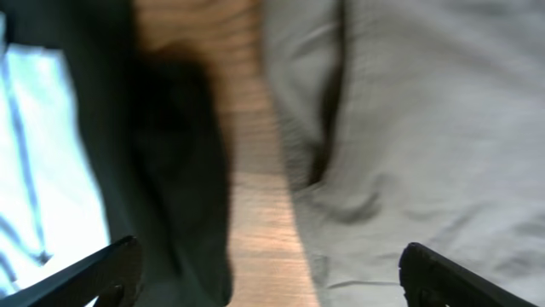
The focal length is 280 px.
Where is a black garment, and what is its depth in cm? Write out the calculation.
Position in the image: (150, 136)
Endpoints: (91, 163), (210, 105)
Size in pixels = sqrt((210 - 91)^2 + (163 - 105)^2) = 132 px
True size ≈ 7.2 cm
Depth = focal length * true size / size in pixels = 280 * 7.2 / 132 = 15.3 cm
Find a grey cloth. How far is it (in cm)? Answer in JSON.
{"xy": [407, 77], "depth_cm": 15.4}
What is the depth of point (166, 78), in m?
0.152
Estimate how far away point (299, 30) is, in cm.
14.6
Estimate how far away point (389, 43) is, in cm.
14.7
